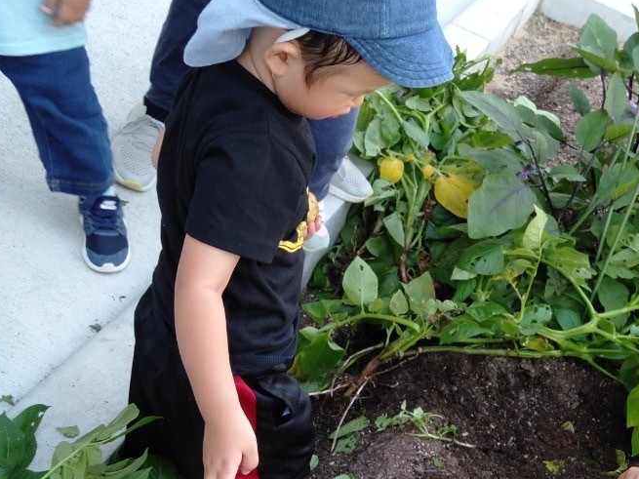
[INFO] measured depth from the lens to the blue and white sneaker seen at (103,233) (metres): 1.7
